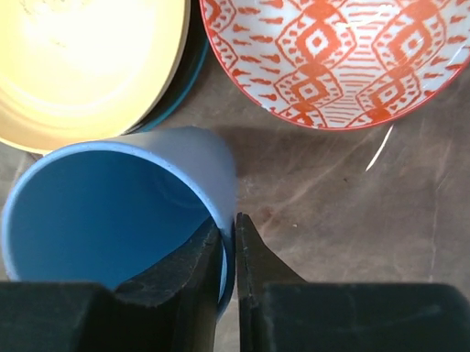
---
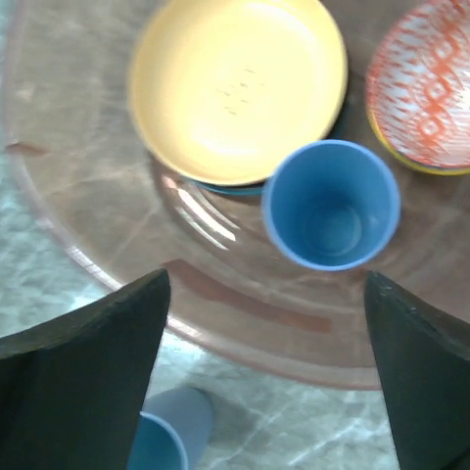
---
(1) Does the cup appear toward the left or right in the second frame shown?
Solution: Right.
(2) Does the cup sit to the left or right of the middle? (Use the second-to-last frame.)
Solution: Left.
